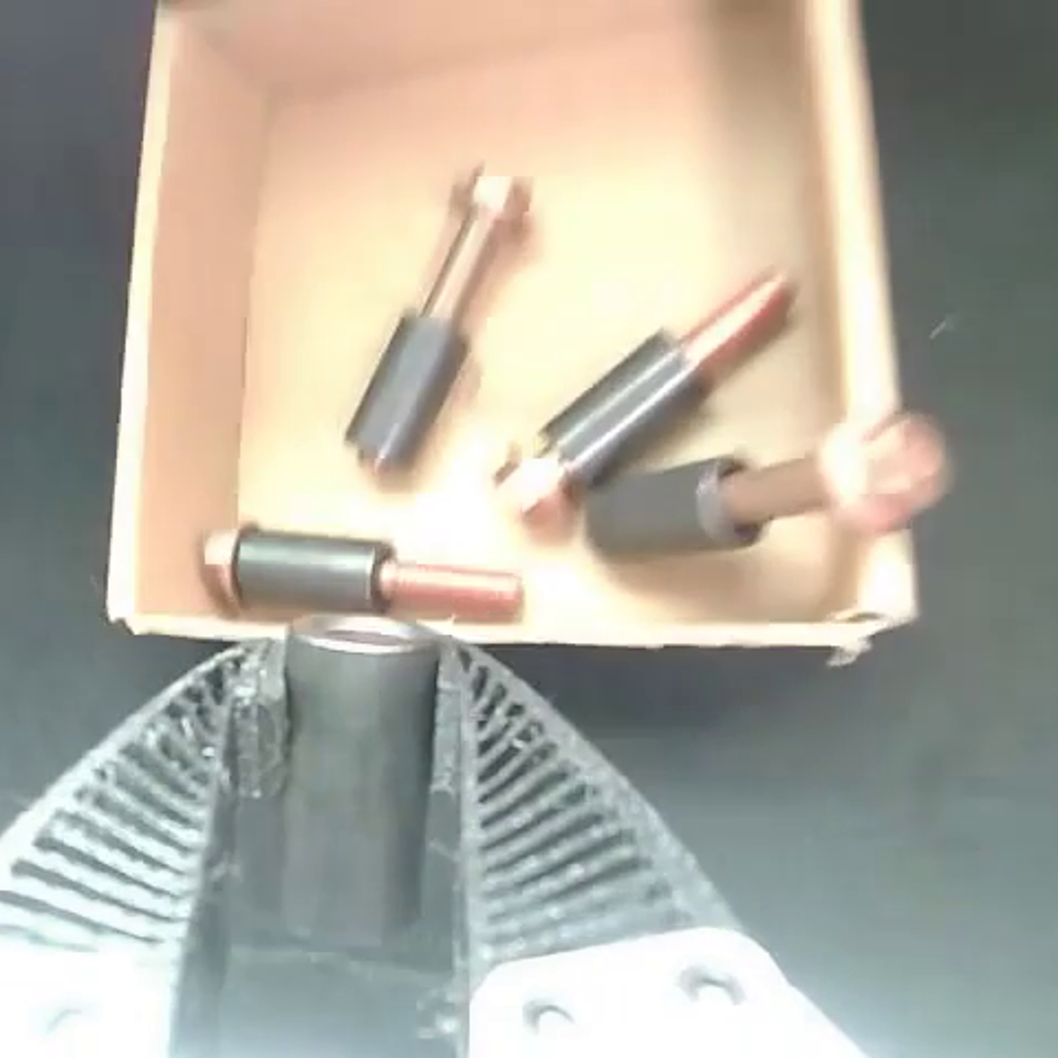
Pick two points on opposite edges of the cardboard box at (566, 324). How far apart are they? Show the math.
Physical span: about 15.4 cm
Endpoints: (131, 324), (889, 324)
Apparent span = 889 - 131 = 758 px
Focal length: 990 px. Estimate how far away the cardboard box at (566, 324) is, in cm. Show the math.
Depth = focal length * physical span / apparent span = 990 * 15.4 / 758 = 20.1 cm
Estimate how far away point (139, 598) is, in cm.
21.5
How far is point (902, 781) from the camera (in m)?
0.193
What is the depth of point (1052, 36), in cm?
20.2
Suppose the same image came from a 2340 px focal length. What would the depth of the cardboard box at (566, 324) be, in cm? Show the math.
Depth = focal length * physical span / apparent span = 2340 * 15.4 / 758 = 47.5 cm
